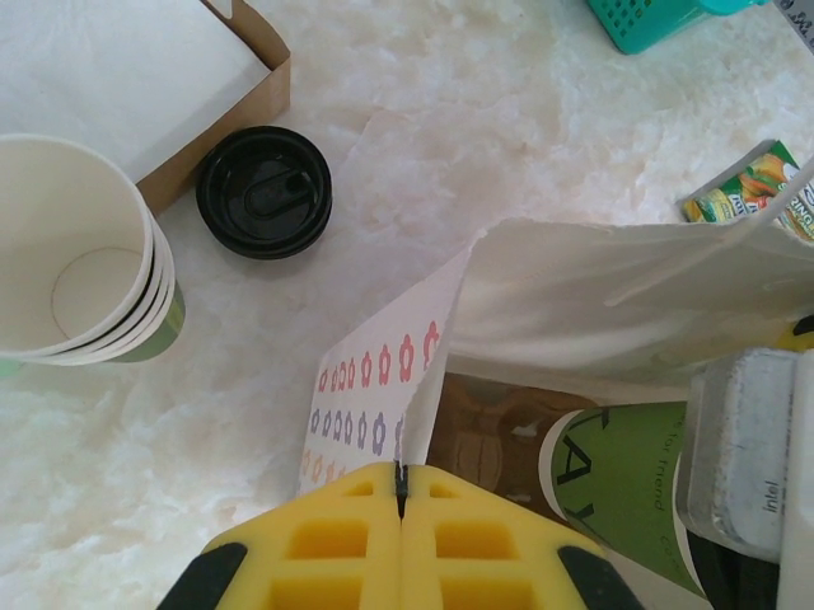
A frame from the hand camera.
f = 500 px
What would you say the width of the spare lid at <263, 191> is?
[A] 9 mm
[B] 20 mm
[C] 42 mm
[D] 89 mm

[D]

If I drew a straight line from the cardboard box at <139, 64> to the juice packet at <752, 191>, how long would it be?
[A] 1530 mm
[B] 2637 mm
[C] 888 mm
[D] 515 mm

[D]

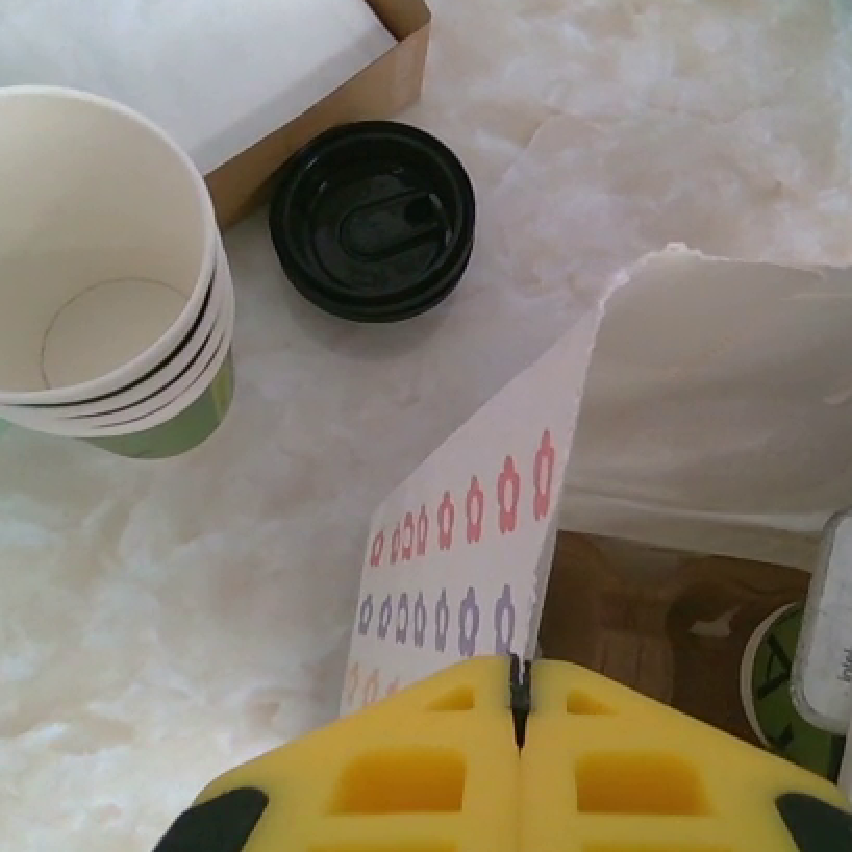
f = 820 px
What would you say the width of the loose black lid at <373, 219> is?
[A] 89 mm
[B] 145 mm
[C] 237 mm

[A]

